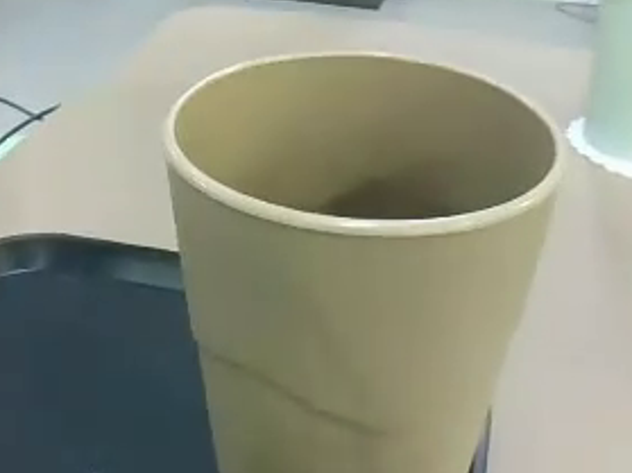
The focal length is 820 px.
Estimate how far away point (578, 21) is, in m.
3.481
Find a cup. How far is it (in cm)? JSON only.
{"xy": [363, 195], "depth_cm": 22.4}
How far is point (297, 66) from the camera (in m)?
0.201
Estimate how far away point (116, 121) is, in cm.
52.9
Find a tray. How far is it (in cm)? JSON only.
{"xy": [35, 367], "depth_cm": 33.3}
